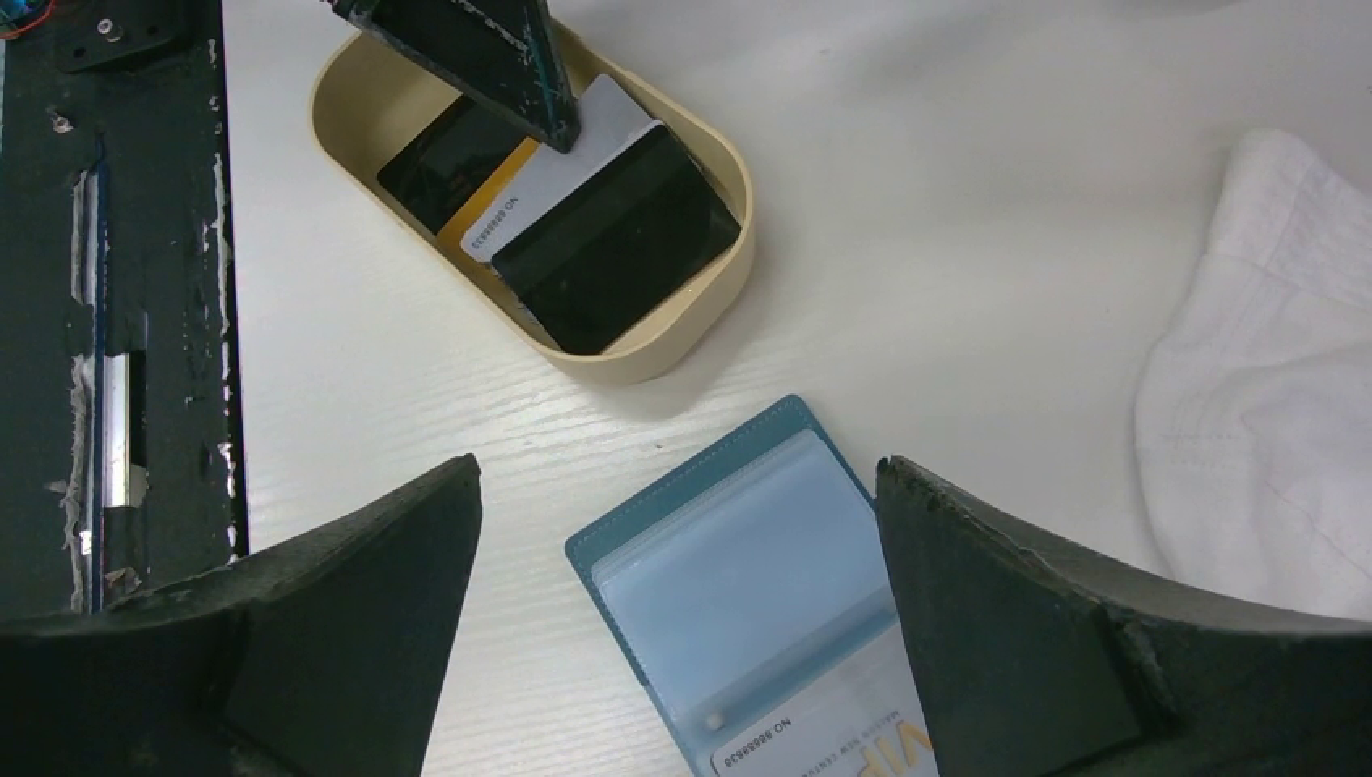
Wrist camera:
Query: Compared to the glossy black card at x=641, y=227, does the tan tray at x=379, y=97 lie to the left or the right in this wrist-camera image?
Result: Left
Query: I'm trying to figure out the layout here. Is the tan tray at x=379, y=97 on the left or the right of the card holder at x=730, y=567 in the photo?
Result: Left
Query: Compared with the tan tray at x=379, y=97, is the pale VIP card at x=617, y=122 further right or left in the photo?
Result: Right
